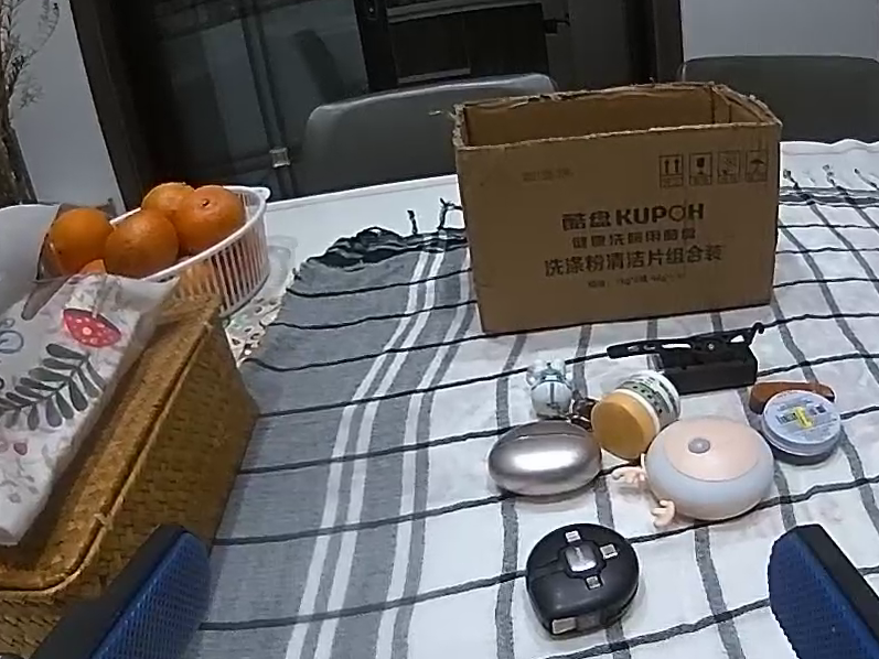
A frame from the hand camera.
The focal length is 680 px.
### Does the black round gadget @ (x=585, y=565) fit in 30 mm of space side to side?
Nope.

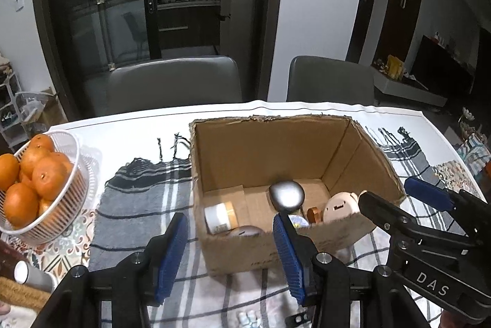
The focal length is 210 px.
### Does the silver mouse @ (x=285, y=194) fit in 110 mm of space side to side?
Yep.

